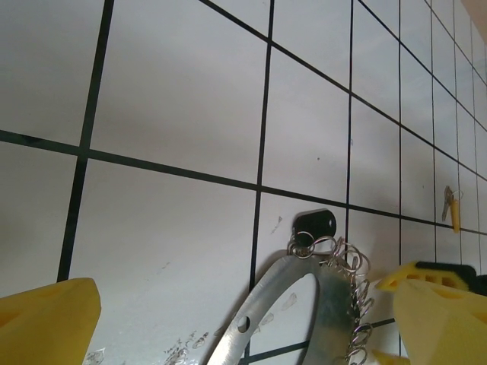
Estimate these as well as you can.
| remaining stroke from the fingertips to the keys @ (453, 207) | 289 mm. |
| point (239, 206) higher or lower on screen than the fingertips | Higher. |
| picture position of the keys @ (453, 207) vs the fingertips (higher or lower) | Higher. |
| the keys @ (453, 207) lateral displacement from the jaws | 290 mm to the right. |
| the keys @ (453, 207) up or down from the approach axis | Down. |
